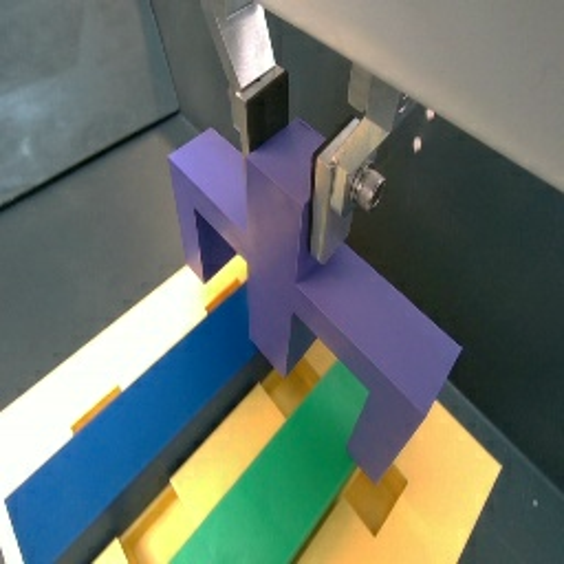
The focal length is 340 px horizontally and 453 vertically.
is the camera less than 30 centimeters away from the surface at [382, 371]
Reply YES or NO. YES
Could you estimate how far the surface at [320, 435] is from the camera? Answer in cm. The depth is 18.5 centimeters.
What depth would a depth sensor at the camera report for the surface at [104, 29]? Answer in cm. Around 43.1 centimeters.
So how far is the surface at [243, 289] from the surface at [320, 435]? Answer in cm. About 8.9 centimeters apart.
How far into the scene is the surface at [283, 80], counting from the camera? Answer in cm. 13.3 centimeters, roughly.
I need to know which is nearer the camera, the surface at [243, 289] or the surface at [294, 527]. Pretty sure it's the surface at [294, 527].
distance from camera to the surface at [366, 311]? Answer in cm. I'd estimate 14.4 centimeters.
